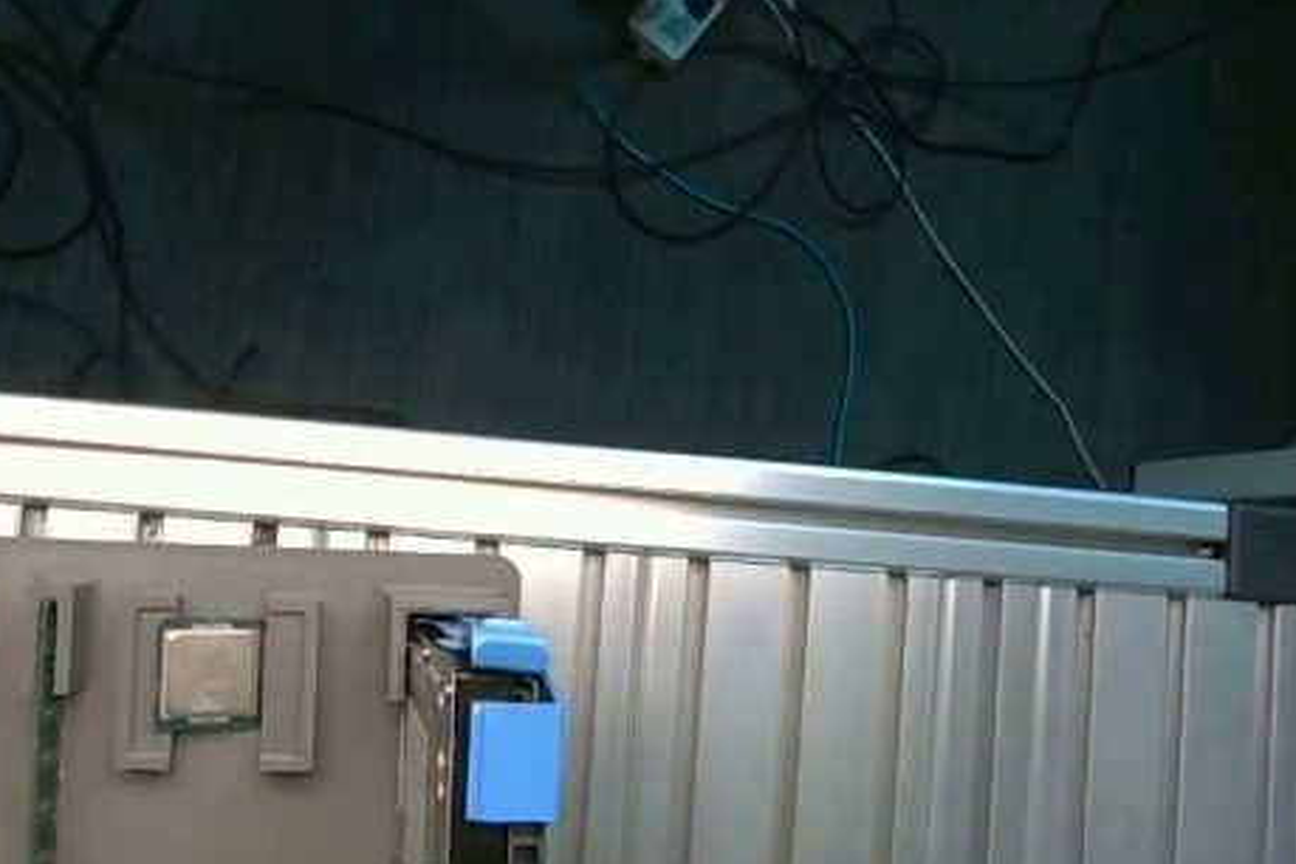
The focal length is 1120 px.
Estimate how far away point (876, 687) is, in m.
0.43
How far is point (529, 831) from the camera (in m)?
0.25
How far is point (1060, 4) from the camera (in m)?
1.36
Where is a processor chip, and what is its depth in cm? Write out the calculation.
Pixel: (210, 656)
Edge pixels: (208, 622), (208, 727)
Apparent span = 727 - 622 = 105 px
Actual span ≈ 3.5 cm
Distance from the camera = focal length × actual span / apparent span = 1120 × 3.5 / 105 = 37.3 cm
